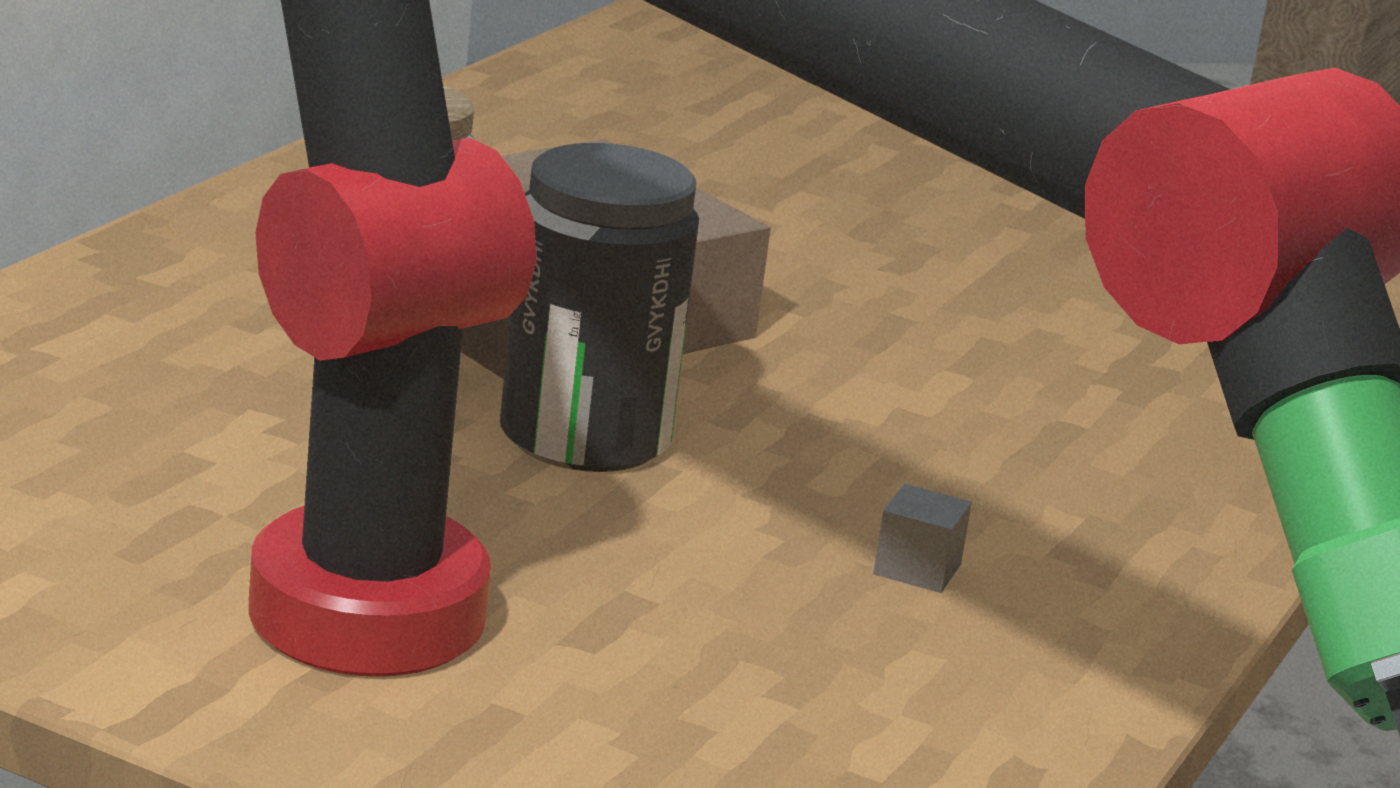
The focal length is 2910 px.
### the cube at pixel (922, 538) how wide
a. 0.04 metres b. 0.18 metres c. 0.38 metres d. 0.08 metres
a.

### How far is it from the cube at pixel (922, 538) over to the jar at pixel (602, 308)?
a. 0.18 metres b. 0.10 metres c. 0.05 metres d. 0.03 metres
a.

